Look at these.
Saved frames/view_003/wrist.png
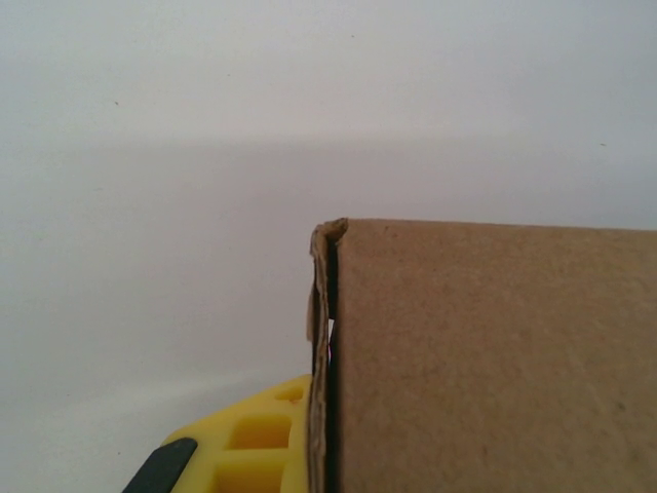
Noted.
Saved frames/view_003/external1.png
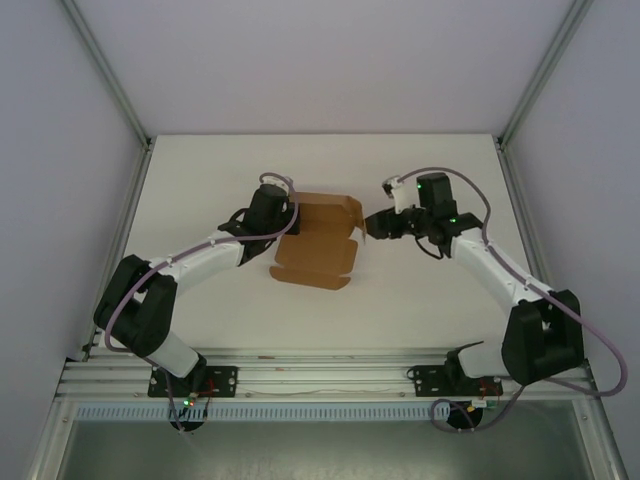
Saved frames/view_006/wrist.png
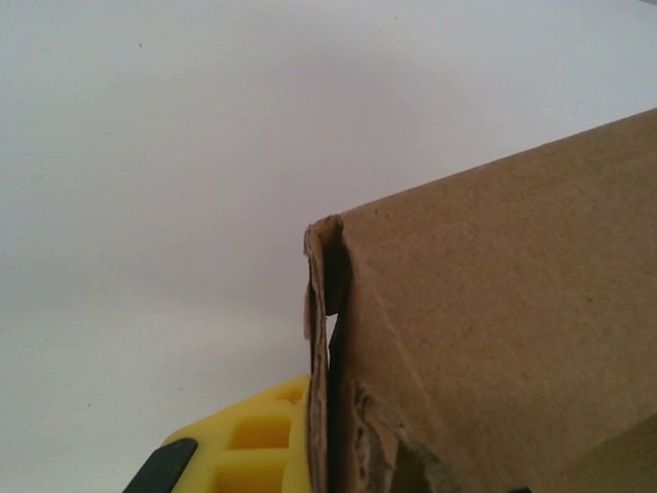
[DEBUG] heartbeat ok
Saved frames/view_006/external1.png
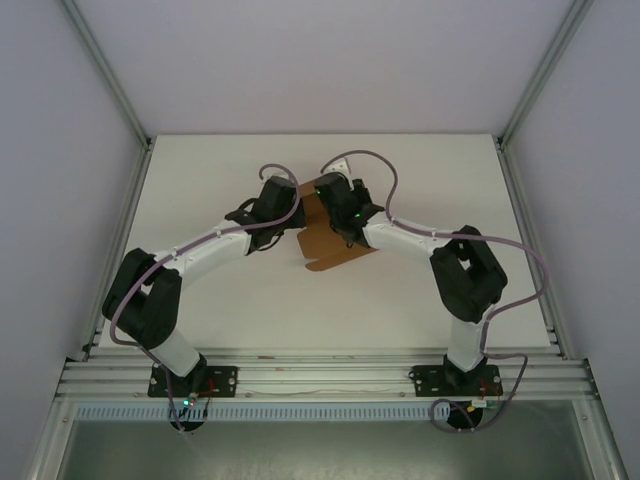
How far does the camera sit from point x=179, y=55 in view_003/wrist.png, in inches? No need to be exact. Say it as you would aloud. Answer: Eleven inches.
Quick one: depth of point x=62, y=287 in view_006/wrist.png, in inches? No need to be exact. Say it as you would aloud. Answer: Eight inches.
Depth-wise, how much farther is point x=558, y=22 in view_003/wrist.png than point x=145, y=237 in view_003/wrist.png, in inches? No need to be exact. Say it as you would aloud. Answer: Eight inches.
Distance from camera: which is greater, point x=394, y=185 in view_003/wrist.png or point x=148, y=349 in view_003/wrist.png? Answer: Point x=394, y=185 in view_003/wrist.png.
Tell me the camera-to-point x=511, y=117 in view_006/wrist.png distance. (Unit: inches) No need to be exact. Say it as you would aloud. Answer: Thirteen inches.
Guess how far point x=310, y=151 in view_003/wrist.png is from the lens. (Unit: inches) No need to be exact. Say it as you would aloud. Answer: Eleven inches.
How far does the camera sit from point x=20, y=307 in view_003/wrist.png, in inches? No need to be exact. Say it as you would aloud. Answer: Eight inches.
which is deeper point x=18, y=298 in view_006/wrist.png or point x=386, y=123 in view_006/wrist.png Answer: Point x=386, y=123 in view_006/wrist.png.
